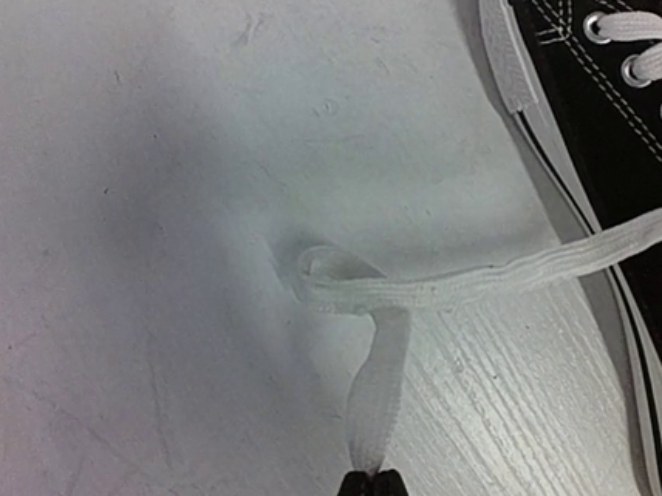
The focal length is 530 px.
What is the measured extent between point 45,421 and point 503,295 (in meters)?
0.16

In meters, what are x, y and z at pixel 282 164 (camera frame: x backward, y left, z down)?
(-0.166, 0.016, -0.026)

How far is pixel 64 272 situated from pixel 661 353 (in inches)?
7.50

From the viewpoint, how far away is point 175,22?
0.17m

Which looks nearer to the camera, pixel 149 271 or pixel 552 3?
pixel 552 3

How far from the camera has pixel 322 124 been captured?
16.7 centimetres

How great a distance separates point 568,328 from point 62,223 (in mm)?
173

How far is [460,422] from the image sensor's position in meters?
0.16

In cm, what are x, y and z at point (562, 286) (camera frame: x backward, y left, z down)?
(-16.0, -7.5, 1.3)

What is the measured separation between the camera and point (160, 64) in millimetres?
170

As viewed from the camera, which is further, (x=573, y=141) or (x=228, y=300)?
(x=228, y=300)

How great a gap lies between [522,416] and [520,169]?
8.1 centimetres

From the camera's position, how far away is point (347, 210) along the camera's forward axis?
164 millimetres

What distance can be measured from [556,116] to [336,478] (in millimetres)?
129

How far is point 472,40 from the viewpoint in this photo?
0.17 meters

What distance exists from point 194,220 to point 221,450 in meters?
0.07

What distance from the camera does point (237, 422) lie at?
15.8 centimetres

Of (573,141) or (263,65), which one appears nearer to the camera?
(573,141)

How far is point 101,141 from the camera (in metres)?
0.17

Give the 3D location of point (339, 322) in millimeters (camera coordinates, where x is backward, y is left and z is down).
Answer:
(-161, -2, 23)

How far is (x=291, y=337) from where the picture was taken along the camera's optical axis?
160mm
